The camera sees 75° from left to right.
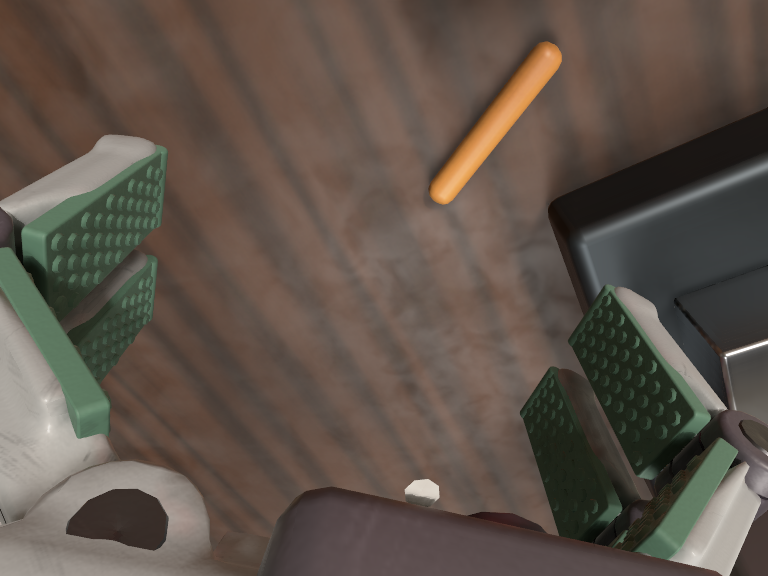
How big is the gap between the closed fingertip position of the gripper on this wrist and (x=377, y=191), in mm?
207

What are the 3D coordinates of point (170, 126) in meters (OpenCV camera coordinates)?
(-0.133, -0.101, 0.312)

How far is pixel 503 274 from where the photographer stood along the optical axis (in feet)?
1.192

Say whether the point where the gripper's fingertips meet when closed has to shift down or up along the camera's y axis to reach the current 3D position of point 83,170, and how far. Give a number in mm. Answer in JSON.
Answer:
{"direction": "up", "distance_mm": 25}

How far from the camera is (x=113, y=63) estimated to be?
0.961 ft

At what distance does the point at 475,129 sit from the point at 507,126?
0.060ft

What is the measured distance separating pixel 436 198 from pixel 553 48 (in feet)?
0.341

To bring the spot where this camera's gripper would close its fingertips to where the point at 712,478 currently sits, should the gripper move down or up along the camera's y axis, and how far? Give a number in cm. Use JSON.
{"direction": "down", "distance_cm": 2.7}

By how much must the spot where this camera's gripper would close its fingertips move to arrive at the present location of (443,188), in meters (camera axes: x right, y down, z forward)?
(0.040, -0.065, 0.175)

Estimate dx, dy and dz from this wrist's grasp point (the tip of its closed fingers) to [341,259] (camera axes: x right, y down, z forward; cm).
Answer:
(-2.7, -2.4, 22.3)

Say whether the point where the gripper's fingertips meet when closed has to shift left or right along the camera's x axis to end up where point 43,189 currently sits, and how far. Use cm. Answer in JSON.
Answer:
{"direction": "left", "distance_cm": 5.4}

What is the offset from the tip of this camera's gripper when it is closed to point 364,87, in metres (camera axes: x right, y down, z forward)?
(-0.008, -0.122, 0.161)

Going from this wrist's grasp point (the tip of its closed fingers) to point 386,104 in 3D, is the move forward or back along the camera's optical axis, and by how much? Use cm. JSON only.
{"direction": "forward", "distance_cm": 16.6}

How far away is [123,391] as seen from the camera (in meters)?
0.433

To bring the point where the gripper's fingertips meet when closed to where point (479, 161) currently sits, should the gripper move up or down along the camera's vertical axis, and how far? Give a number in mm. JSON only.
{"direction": "up", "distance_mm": 80}

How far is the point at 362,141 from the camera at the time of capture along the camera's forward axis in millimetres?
314

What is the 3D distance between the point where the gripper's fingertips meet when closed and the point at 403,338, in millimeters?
264

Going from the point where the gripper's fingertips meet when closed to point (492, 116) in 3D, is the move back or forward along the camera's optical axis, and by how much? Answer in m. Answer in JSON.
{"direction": "forward", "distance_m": 0.153}

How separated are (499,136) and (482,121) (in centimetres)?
1.3

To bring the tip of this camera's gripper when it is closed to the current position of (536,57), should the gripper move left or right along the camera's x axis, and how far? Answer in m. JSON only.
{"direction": "right", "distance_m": 0.086}
